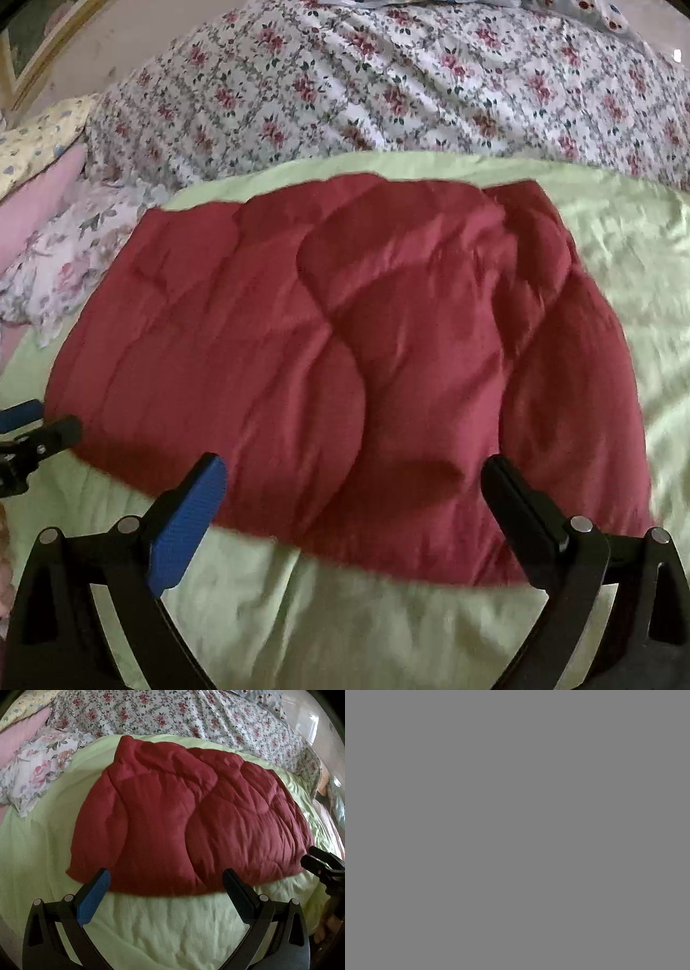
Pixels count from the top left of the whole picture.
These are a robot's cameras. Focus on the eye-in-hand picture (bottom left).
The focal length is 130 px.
The distance from the camera to the dark red quilted padded garment at (x=183, y=819) is 15 centimeters.
Going straight from the spot at pixel (x=99, y=918) to the spot at pixel (x=86, y=816) covers 15 centimeters.
The dark red quilted padded garment at (x=183, y=819) lies at a distance from the light green sheet at (x=162, y=922) of about 15 centimeters.
The camera sees the light green sheet at (x=162, y=922) at a depth of 16 centimeters.
